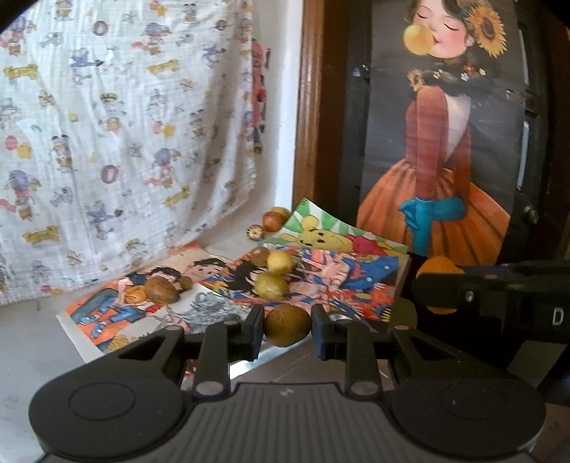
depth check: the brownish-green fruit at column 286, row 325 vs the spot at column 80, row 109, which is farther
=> The spot at column 80, row 109.
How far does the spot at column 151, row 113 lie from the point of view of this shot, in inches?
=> About 16.3 inches.
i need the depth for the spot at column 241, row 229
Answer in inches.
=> About 31.5 inches.
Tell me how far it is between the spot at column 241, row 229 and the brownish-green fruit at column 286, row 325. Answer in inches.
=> About 26.8 inches.
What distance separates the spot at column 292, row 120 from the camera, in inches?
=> About 31.0 inches.
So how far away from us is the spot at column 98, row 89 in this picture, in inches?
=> About 12.2 inches.
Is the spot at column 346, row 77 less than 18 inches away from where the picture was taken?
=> No.
